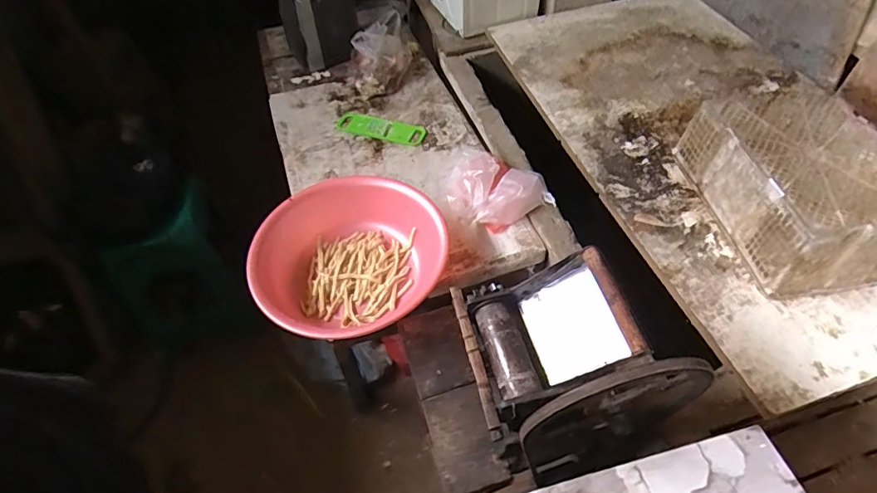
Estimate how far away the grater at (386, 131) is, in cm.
145.5
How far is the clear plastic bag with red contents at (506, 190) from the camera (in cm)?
123.2
